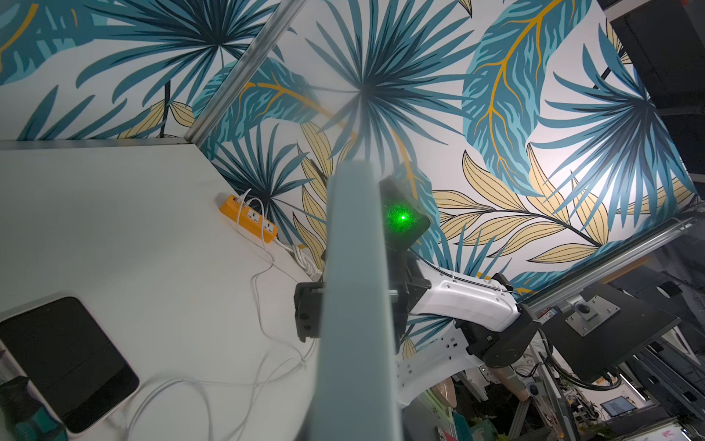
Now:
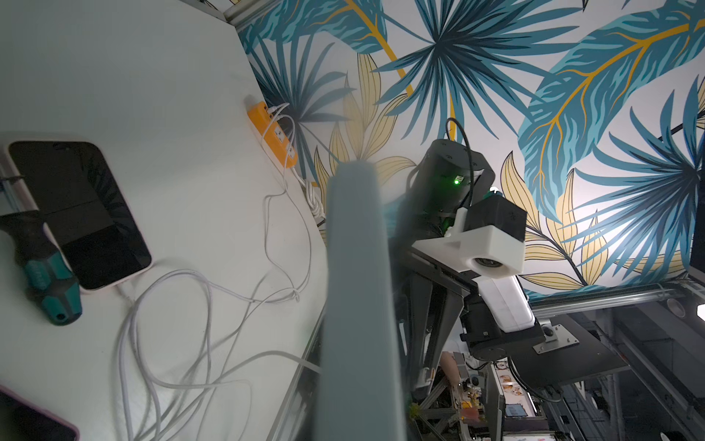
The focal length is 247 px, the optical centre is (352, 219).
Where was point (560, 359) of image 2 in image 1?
[608, 335]
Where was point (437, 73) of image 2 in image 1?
[372, 113]
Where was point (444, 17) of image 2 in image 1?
[360, 67]
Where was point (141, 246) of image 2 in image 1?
[128, 371]
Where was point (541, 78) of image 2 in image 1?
[462, 81]
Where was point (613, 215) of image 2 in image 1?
[590, 170]
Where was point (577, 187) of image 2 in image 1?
[541, 158]
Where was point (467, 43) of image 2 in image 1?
[387, 80]
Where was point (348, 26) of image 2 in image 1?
[285, 106]
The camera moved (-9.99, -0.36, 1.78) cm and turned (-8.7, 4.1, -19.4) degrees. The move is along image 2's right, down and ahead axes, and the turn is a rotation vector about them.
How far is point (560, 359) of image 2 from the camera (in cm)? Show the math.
In image 1: (608, 335)
Lens distortion: small, but non-square pixels can throw off triangulation
Depth ~ 69.1 cm
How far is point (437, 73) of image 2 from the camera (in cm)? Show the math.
In image 1: (372, 113)
Lens distortion: small, but non-square pixels can throw off triangulation
Depth ~ 61.1 cm
